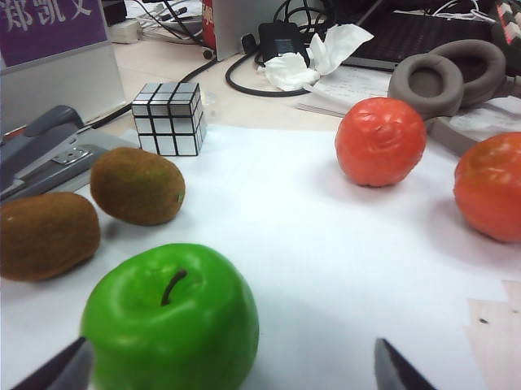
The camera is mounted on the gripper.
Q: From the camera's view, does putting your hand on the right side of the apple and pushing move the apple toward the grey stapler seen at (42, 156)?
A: Yes
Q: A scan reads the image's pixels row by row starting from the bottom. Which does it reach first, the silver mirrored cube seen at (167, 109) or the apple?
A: The apple
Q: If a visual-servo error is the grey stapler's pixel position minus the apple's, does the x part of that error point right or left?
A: Left
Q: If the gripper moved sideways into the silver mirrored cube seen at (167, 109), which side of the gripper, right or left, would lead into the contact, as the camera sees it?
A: Left
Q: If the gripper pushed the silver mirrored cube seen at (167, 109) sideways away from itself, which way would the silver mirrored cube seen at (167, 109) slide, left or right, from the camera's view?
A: Left
